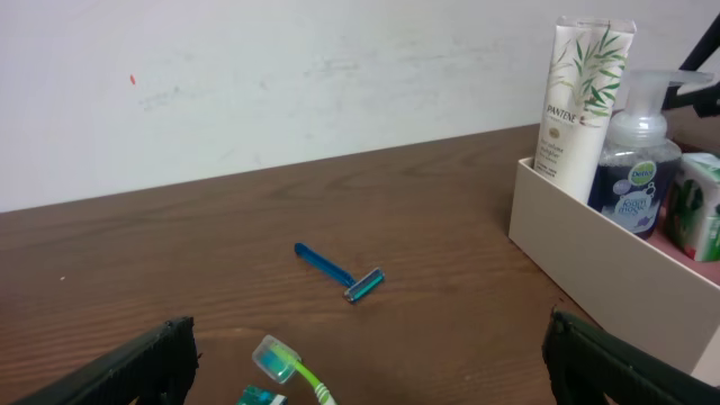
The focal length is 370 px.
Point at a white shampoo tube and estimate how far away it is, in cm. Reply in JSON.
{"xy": [593, 39], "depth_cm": 26.0}
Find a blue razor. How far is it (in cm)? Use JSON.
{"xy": [361, 287], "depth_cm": 33.7}
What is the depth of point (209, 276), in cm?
38.5
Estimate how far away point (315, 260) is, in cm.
37.8
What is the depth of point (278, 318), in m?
0.327
